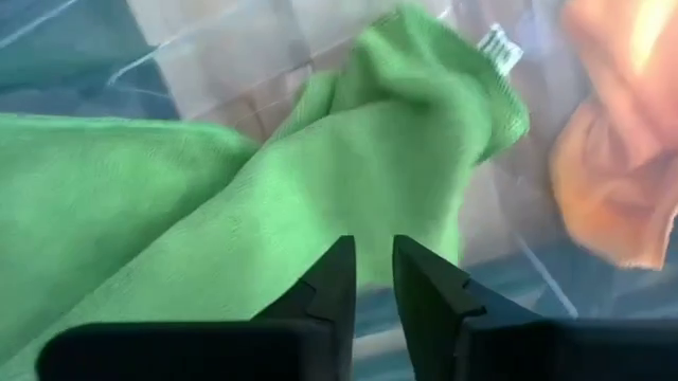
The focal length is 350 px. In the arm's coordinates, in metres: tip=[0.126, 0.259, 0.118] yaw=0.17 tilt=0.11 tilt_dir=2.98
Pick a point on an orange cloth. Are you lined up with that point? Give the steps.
Orange cloth: at (616, 149)
Going straight down, the gripper lands at: (382, 159)
Gap right in the picture ≈ 0.137 m
Gap up in the picture ≈ 0.011 m
Picture right, in the arm's axes = (cos(yaw), sin(yaw)) = (cos(0.17), sin(0.17)) = (0.986, 0.169)
Picture up, in the arm's axes = (-sin(yaw), cos(yaw)) = (-0.169, 0.986)
Move = gap right · picture right + gap up · picture up = 0.137 · (0.986, 0.169) + 0.011 · (-0.169, 0.986) = (0.133, 0.034) m
New position = tip + move = (0.126, 0.259) + (0.133, 0.034) = (0.259, 0.293) m
Distance to move = √(0.133² + 0.034²) = 0.137 m
Lined up (within 0.02 m)? 0.137 ≥ 0.02, so no
